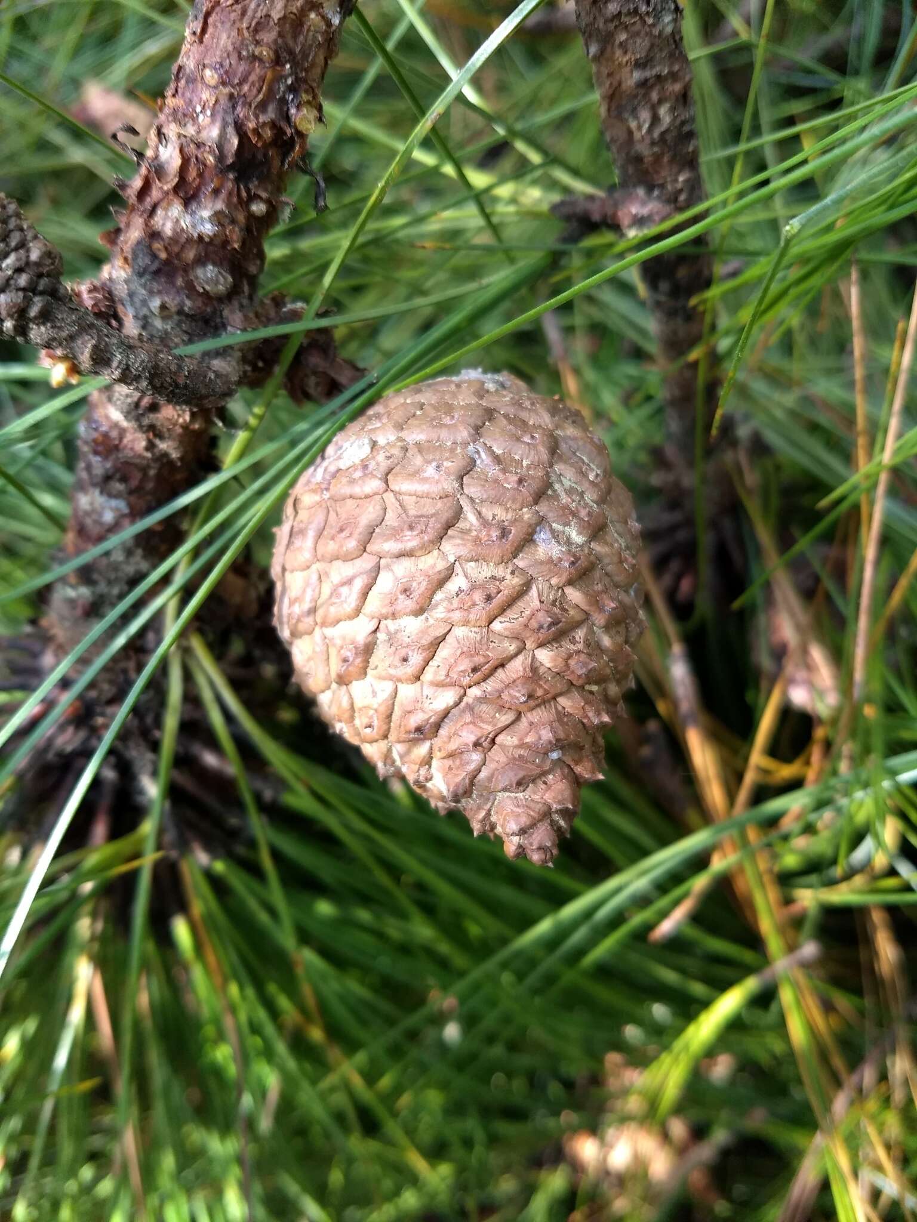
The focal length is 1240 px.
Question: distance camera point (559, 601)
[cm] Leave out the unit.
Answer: 20.3

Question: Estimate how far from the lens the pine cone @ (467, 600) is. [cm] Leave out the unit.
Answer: 20.2

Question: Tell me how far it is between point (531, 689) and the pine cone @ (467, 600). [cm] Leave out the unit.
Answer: 1.8

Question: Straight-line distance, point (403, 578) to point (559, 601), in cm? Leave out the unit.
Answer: 2.6

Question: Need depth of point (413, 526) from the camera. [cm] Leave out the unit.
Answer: 20.7

